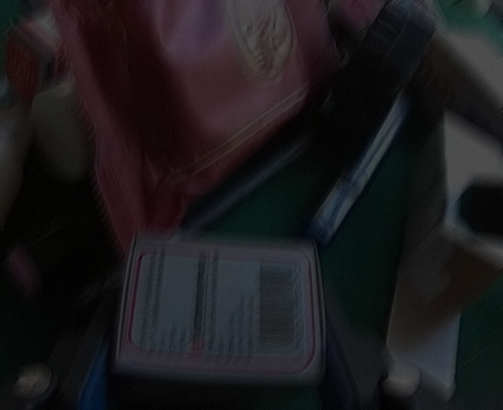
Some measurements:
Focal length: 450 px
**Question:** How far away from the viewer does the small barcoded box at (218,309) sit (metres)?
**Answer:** 0.096 m

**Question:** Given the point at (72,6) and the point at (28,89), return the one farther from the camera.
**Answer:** the point at (28,89)

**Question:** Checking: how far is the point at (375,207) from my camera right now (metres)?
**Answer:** 0.190 m

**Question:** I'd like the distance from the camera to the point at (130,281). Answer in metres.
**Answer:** 0.096 m

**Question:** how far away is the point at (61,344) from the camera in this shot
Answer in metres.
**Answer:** 0.086 m

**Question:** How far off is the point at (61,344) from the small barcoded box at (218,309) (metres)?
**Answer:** 0.035 m

